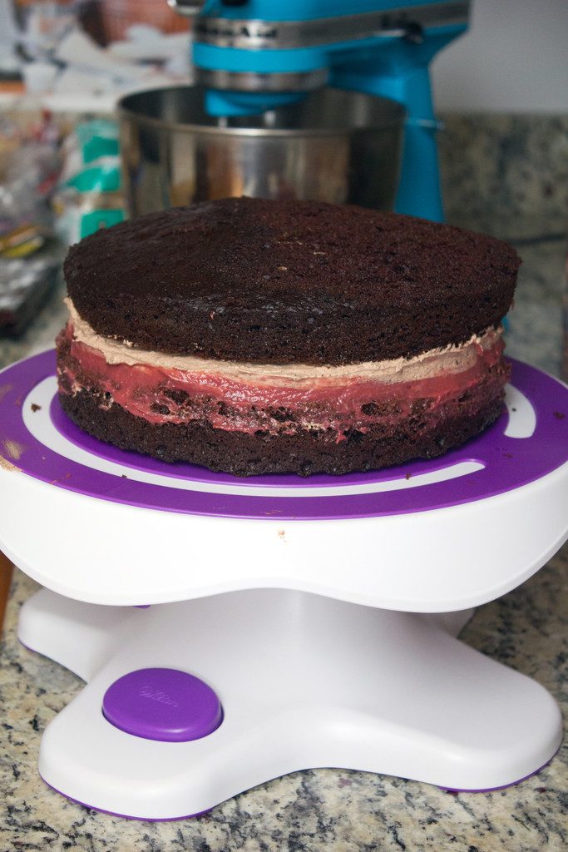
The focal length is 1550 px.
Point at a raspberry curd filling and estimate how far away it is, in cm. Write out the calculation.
Location: (273, 385)
Edge pixels: (61, 382), (497, 388)
Span in the image = sqrt((497 - 61)**2 + (388 - 382)**2) = 436 px
Physical span ~ 21.3 cm
Distance = focal length * physical span / span in the image = 1550 * 21.3 / 436 = 75.7 cm
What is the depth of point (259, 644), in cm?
80.3
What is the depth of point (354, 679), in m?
0.794
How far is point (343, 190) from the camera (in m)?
1.026
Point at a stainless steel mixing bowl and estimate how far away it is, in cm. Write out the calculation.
Location: (259, 150)
Edge pixels: (121, 150), (399, 150)
Span in the image = 399 - 121 = 278 px
Physical span ~ 18.2 cm
Distance = focal length * physical span / span in the image = 1550 * 18.2 / 278 = 101.5 cm
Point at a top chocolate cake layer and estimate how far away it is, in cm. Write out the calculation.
Location: (289, 283)
Edge pixels: (68, 279), (515, 283)
Span in the image = sqrt((515 - 68)**2 + (283 - 279)**2) = 447 px
Physical span ~ 21.9 cm
Distance = focal length * physical span / span in the image = 1550 * 21.9 / 447 = 75.9 cm
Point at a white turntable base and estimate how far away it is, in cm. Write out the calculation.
Location: (283, 700)
Edge pixels: (23, 641), (555, 705)
Span in the image = sqrt((555 - 23)**2 + (705 - 641)**2) = 536 px
Physical span ~ 27.1 cm
Distance = focal length * physical span / span in the image = 1550 * 27.1 / 536 = 78.4 cm
